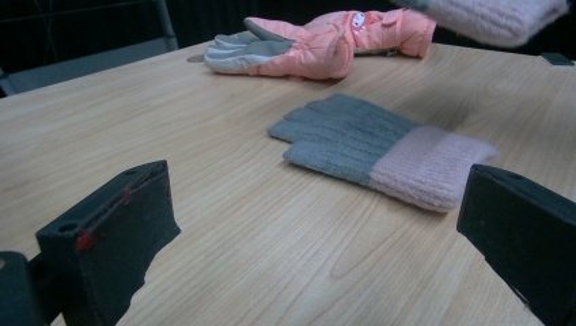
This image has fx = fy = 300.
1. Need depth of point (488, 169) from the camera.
8.3 cm
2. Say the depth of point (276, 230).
16.9 cm
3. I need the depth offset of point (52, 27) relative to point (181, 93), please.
100.5 cm
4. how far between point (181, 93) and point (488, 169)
33.6 cm
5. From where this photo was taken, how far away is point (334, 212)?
17.7 cm
